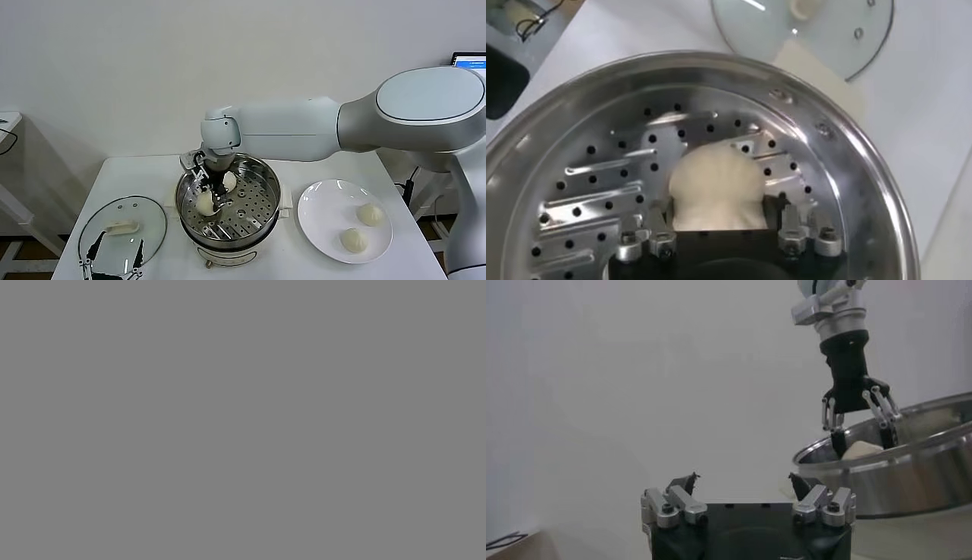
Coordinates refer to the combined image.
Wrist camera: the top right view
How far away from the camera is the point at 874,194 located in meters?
0.222

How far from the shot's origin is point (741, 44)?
1.408 feet

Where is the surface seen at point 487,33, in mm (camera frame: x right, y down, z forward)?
(-689, -304, 821)

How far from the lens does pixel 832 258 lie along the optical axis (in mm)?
150

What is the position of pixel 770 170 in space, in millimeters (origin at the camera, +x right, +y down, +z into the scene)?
(36, 27, 274)

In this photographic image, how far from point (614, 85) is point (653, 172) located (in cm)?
7.9

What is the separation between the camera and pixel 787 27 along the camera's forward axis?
447 mm

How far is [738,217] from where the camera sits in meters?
0.223

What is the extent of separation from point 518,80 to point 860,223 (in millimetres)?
915

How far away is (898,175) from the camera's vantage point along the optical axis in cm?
47.4

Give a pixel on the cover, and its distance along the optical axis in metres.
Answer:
(802, 2), 0.445 metres

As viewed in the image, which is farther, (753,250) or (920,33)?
(920,33)

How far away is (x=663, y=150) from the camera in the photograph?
251 millimetres

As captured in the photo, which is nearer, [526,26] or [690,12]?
[690,12]

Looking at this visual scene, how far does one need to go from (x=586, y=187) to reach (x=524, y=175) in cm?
4.5

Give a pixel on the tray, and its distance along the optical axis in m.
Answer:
(589, 194), 0.238 m

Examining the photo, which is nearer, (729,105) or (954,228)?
(729,105)

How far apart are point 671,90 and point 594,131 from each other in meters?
0.072

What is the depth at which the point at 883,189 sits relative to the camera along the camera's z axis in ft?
0.711
